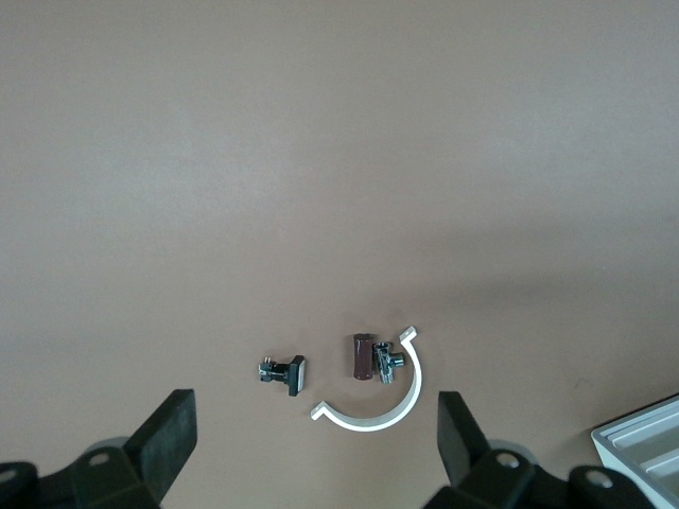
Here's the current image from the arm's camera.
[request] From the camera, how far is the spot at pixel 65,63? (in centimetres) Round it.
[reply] 54 centimetres.
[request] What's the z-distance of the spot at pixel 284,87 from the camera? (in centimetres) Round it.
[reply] 55 centimetres.
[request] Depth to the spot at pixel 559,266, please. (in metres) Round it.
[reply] 0.59 metres.
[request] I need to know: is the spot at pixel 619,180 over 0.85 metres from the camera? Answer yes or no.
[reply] No.
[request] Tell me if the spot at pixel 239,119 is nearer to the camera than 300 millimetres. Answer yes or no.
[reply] No.
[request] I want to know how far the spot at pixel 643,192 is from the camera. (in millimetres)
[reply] 577 millimetres.
